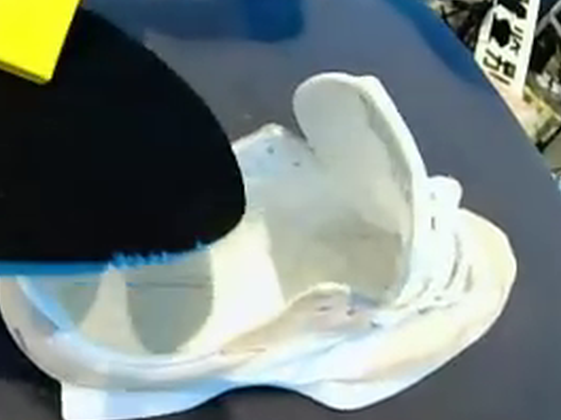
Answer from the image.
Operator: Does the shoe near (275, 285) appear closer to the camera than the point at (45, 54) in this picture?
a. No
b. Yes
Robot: a
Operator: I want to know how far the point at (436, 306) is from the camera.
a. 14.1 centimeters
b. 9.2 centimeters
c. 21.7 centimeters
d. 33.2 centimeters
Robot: c
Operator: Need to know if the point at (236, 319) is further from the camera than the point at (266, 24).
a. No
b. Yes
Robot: a
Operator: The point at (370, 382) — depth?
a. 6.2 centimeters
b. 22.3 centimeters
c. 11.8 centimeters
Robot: b
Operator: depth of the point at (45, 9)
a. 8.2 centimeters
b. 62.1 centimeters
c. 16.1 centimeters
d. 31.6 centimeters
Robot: a
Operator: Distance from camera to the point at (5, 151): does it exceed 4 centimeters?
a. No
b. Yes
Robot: b
